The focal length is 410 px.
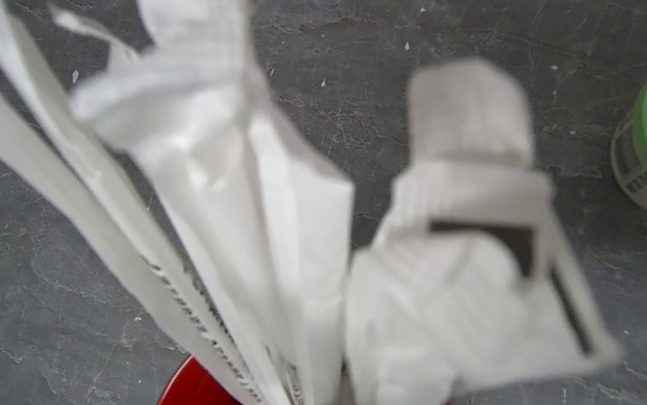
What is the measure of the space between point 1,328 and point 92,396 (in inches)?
3.85

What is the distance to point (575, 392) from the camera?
19.3 cm

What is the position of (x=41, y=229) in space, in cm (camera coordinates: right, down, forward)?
(-20.9, 1.9, 33.4)

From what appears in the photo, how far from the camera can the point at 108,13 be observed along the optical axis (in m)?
0.353

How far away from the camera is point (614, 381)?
0.188 metres

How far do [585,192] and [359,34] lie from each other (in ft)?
0.535

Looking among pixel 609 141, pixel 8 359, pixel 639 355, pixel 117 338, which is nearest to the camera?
pixel 639 355

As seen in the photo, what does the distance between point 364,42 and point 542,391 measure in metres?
0.214

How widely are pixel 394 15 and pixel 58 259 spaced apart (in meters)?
0.287

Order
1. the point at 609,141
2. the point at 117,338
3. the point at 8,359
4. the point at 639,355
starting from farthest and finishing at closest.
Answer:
1. the point at 8,359
2. the point at 117,338
3. the point at 609,141
4. the point at 639,355

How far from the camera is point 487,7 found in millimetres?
242

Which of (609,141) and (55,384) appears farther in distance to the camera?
(55,384)

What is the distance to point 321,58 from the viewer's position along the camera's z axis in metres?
0.276

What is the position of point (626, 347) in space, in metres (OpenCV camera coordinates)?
(0.149, 0.066, 0.189)

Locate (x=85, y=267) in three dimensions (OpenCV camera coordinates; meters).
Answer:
(-0.167, 0.043, 0.313)

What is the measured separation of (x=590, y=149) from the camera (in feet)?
0.686

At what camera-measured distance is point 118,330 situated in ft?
0.962

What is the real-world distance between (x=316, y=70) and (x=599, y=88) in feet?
0.555

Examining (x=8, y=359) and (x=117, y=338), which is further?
(x=8, y=359)

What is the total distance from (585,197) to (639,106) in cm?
5.6

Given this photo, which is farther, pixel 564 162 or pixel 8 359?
pixel 8 359

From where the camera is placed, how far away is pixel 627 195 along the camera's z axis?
0.197 metres

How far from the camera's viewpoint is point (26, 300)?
32.6 centimetres
